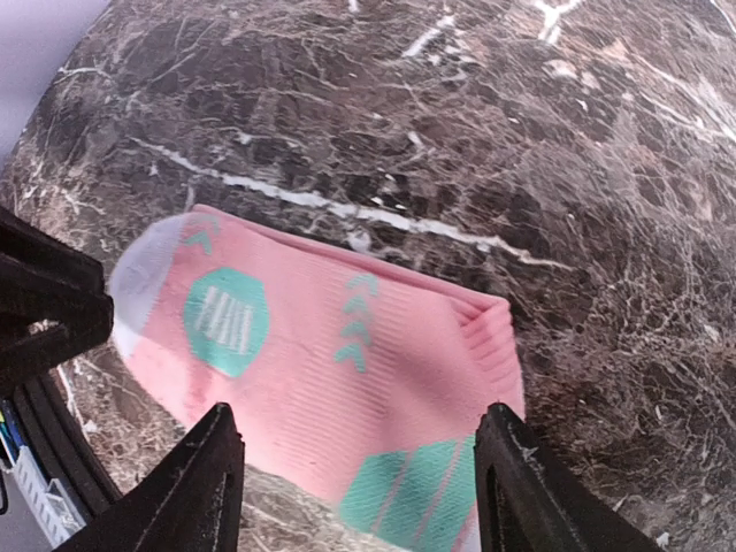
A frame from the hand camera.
The ribbed pink fabric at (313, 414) sits on which side of the fingers, left or right?
[1] left
[2] right
Answer: [1] left
Is the sock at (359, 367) positioned less than 10 centimeters from the arm's fingertips?
[1] No
[2] Yes
Answer: [2] Yes
If the hand keeps moving straight where it points, how far until the fingertips are level with the ribbed pink fabric?
[1] 3.1 centimeters
[2] 6.3 centimeters
Answer: [1] 3.1 centimeters
